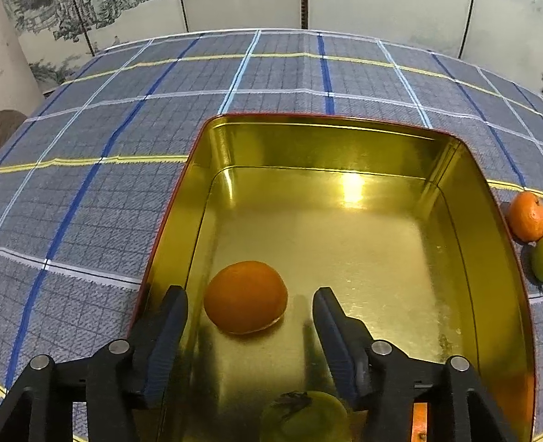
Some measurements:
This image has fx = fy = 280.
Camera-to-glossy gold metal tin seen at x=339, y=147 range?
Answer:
I'd estimate 7.1 in.
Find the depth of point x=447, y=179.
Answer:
About 6.9 in.
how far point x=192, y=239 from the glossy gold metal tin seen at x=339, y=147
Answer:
Best guess: 4.4 in.
